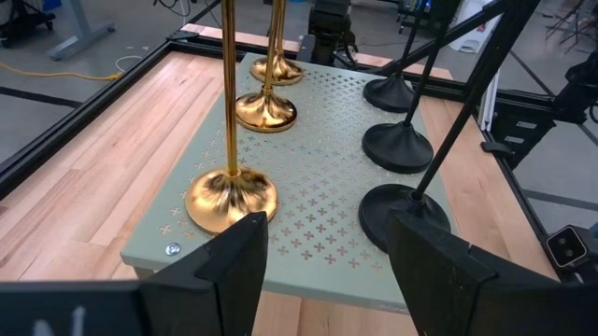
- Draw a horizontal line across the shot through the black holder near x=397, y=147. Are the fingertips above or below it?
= below
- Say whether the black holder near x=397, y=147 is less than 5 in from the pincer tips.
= no
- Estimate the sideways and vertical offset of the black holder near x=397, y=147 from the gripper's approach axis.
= right 3.1 in / down 0.8 in
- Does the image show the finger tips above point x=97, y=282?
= yes
